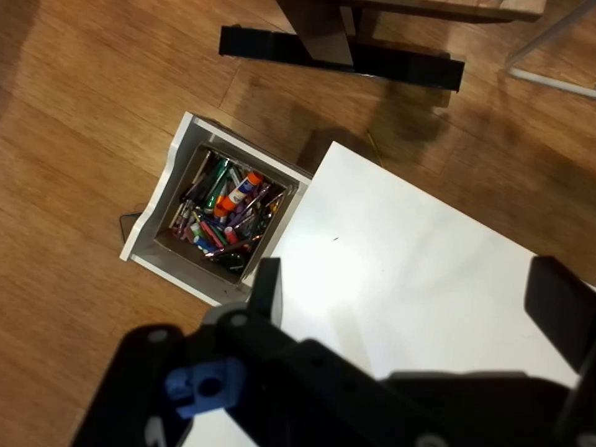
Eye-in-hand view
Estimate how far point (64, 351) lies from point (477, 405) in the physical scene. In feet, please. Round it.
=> 6 ft.
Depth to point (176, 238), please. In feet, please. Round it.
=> 3 ft.
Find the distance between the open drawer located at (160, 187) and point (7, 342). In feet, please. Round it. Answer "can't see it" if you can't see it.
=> 4 ft.
